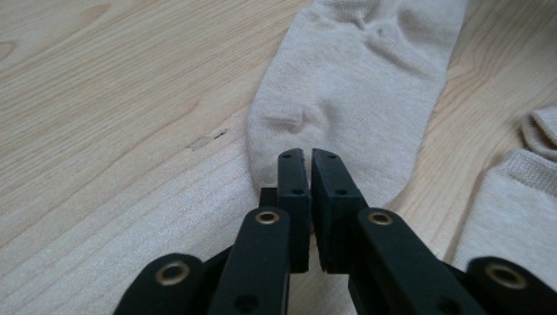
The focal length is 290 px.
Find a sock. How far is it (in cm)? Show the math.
Location: (352, 84)
Edge pixels: (270, 68), (429, 112)
Apparent size = √((429 - 270)² + (112 - 68)²) = 165 px
True size ≈ 8.1 cm
Distance = focal length × true size / apparent size = 290 × 8.1 / 165 = 14.2 cm
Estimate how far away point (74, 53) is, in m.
0.146
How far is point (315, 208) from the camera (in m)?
0.087
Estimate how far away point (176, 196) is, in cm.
11.1
